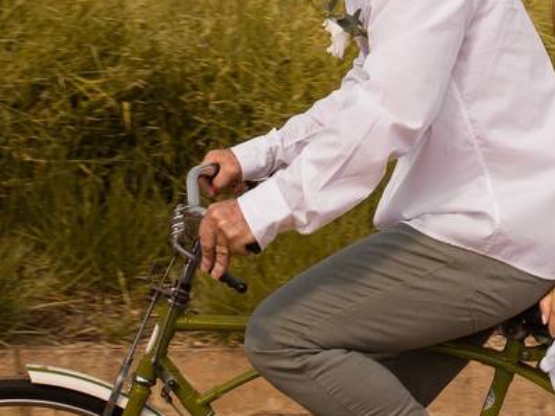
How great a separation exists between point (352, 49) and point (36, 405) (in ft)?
23.5

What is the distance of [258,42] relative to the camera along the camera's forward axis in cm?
1315

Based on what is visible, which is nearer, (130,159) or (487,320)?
(487,320)

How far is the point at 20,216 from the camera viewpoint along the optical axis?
11.9m

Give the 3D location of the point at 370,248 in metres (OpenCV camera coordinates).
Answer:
(0.18, 0.08, 6.51)

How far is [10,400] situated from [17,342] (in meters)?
4.55

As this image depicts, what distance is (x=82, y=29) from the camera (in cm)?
1278

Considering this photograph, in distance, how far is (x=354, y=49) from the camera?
13171 millimetres

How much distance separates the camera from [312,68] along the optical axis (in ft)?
42.4

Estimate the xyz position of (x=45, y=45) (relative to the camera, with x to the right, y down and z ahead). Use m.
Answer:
(-0.86, -0.61, 12.51)

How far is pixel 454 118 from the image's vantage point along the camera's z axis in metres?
6.24

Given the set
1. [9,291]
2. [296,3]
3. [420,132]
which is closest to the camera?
[420,132]

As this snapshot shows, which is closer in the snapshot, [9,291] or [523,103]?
[523,103]

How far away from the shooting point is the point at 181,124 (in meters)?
12.5

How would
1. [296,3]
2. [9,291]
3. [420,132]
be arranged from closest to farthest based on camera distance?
1. [420,132]
2. [9,291]
3. [296,3]

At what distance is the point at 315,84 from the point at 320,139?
6.79 metres

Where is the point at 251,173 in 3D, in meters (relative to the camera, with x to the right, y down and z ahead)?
(-0.05, -0.07, 6.77)

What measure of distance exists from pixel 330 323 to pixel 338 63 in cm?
663

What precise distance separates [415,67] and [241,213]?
0.40 metres

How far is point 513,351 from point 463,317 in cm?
30

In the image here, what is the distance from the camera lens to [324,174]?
5895 millimetres

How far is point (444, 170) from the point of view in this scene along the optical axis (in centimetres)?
638

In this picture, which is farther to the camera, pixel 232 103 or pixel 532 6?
pixel 532 6
